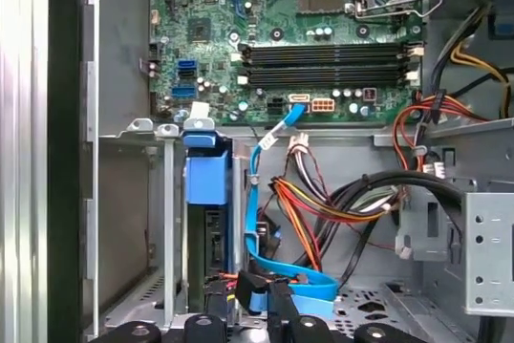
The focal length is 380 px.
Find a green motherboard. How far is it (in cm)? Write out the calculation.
Location: (256, 29)
Opposite edges: (151, 24), (422, 24)
Size in pixels = 422 - 151 = 271 px
Actual size ~ 24.6 cm
Depth = focal length * actual size / size in pixels = 380 * 24.6 / 271 = 34.5 cm
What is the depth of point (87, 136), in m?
0.210
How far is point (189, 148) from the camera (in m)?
0.216
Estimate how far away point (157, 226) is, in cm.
37.7
